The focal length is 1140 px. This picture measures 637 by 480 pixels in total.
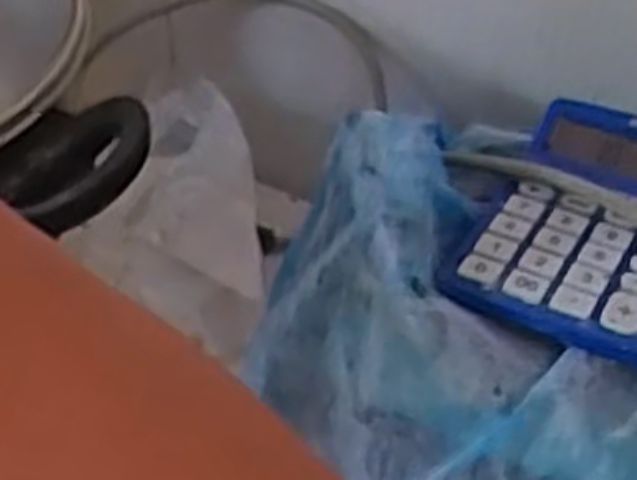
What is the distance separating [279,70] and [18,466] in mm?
502

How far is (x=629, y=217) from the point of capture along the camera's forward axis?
0.51 metres

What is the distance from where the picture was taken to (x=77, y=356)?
10.46 inches

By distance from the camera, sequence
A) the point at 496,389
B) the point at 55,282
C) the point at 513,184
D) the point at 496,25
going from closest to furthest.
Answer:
the point at 55,282
the point at 496,389
the point at 513,184
the point at 496,25

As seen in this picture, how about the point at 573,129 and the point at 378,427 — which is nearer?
the point at 378,427

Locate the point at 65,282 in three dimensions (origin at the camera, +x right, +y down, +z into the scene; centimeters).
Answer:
(-6.0, 1.0, 27.4)

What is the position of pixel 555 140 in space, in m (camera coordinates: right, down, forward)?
(0.117, -0.049, 0.557)

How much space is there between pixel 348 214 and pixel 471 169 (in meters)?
0.09

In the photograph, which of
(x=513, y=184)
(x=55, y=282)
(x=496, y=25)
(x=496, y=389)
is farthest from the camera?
(x=496, y=25)

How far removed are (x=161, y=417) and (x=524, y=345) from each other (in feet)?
0.79

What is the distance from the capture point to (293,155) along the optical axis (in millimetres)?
783

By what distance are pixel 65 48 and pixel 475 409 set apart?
0.25 metres

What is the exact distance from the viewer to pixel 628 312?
1.545 ft

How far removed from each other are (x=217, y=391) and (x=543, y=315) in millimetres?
230

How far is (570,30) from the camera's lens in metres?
0.72

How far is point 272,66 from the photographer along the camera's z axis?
72.9 cm

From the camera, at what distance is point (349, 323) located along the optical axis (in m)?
0.48

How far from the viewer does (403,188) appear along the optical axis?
0.49m

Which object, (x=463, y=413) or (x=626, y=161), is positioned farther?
(x=626, y=161)

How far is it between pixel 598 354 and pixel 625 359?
1.2 cm

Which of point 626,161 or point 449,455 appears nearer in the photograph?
point 449,455

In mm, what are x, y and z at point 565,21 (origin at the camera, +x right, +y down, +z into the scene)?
(154, -137, 706)

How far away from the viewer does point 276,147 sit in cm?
78.4
